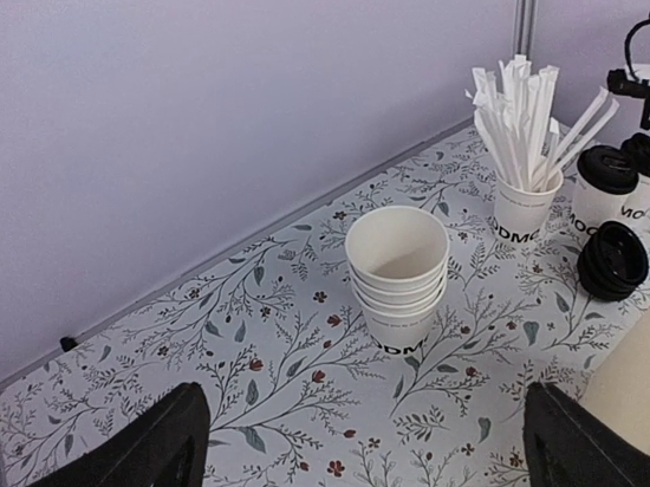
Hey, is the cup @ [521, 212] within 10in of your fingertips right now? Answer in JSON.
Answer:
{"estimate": false}
